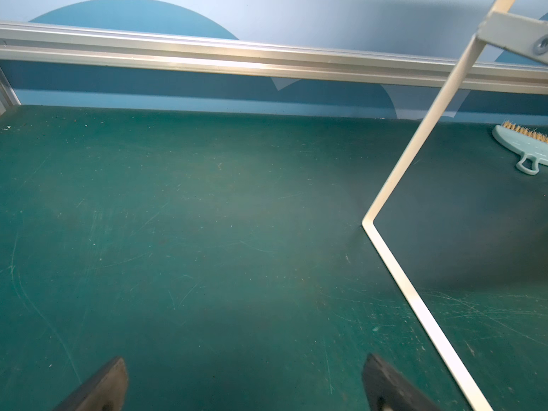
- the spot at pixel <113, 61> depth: 28.2cm
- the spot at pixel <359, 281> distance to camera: 21.2cm
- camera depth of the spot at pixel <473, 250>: 26.6cm
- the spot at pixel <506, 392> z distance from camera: 17.6cm
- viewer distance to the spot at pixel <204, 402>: 13.1cm
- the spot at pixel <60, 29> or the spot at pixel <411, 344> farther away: the spot at pixel <60, 29>
